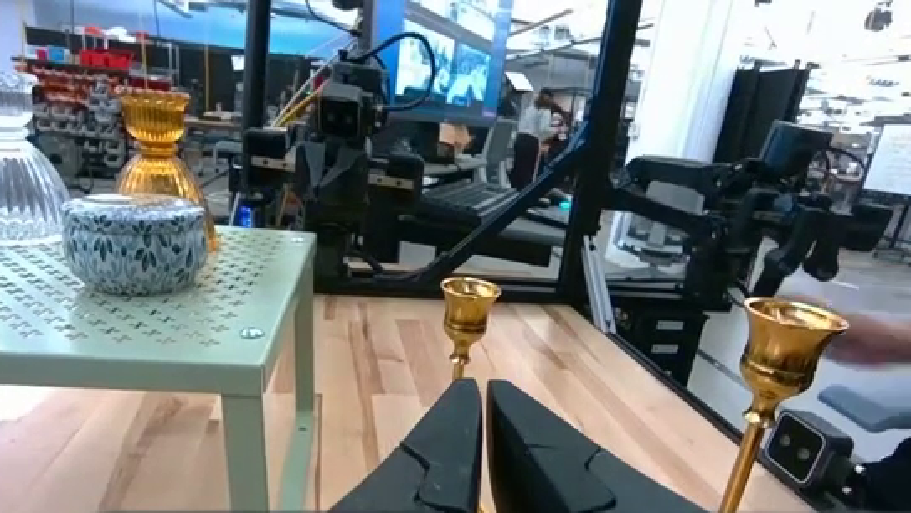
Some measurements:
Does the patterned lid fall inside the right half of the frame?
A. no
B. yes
A
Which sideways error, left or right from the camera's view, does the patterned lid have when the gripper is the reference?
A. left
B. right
A
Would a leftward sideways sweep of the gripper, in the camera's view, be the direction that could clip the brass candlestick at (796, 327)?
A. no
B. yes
A
